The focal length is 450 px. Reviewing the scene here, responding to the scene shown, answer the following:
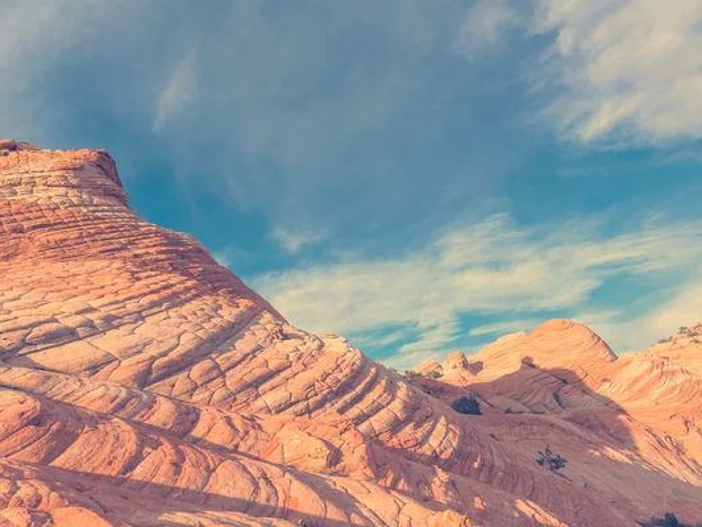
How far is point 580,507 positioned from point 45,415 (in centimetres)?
3310

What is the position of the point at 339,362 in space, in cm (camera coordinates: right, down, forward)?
(-81, 689, 3146)

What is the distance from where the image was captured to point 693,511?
3894cm

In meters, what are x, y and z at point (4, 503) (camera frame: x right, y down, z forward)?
(-7.69, 5.34, 10.20)

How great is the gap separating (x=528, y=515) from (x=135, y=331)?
2437 centimetres

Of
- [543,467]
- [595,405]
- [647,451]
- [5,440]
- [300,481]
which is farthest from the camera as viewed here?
[595,405]

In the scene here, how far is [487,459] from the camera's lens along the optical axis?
3196 cm

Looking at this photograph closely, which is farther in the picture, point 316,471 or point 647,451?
point 647,451

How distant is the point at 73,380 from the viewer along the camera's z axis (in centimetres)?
2128

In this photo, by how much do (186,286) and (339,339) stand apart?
1218 cm

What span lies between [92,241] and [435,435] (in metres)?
29.3

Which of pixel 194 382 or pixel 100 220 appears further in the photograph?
pixel 100 220

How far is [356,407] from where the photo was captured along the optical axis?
2917cm

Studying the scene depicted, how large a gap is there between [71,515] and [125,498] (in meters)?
3.89

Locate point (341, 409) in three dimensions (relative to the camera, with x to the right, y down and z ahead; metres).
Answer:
(-0.57, 9.14, 28.52)

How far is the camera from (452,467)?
29472 millimetres

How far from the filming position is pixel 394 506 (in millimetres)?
18927

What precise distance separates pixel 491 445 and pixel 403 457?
34.6 ft

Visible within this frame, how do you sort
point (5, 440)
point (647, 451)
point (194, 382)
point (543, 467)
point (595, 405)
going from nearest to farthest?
point (5, 440) < point (194, 382) < point (543, 467) < point (647, 451) < point (595, 405)

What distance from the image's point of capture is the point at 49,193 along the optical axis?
38.1 meters

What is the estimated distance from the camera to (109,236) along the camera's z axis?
3676 cm

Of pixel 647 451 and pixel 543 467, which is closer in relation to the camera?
pixel 543 467

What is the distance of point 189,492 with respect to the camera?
15824 mm
